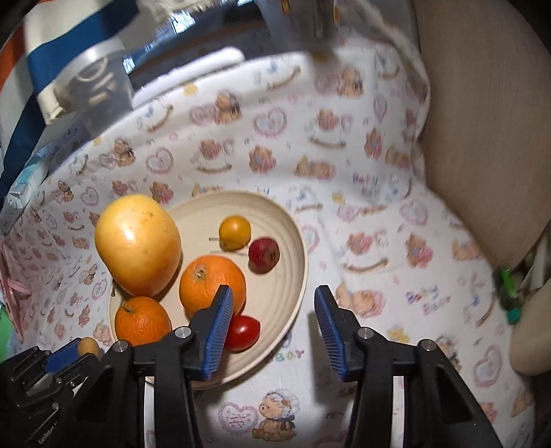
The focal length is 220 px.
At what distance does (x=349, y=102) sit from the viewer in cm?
19.7

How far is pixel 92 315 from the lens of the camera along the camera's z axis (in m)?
0.185

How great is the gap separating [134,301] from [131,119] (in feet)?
0.618

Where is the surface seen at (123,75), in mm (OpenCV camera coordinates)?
(-184, -184, 174)

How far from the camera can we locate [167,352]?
0.061 metres

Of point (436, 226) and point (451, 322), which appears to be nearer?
point (451, 322)

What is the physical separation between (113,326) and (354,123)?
309 millimetres

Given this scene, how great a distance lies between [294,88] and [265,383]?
256 millimetres

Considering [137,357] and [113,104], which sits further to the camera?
[113,104]

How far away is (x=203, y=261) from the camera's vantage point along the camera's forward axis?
14.7 cm

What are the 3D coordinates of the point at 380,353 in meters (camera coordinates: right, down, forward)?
(0.037, 0.045, 0.061)

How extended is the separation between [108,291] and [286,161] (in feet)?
0.892

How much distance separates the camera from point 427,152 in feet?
0.702

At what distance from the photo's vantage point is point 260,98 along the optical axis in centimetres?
19.7

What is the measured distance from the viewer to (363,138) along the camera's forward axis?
0.687 ft

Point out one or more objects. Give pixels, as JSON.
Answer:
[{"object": "clear plastic container", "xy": [94, 89]}]

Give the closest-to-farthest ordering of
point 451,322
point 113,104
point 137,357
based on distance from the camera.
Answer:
point 137,357 < point 451,322 < point 113,104

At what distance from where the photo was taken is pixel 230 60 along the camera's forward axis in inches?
6.73
